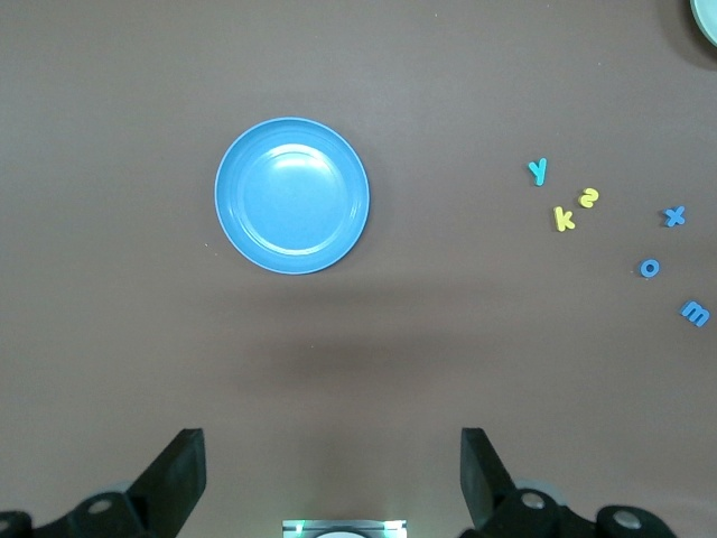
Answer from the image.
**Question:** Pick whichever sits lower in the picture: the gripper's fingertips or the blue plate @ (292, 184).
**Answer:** In the picture, the gripper's fingertips appear lower than the blue plate @ (292, 184).

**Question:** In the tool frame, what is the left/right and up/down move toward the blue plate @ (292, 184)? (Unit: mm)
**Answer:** It's 81 millimeters to the left and 143 millimeters up.

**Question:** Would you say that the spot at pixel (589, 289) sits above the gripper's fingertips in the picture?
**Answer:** Yes.

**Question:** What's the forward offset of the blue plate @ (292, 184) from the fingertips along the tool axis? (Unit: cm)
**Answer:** Something like 41.6 centimeters.

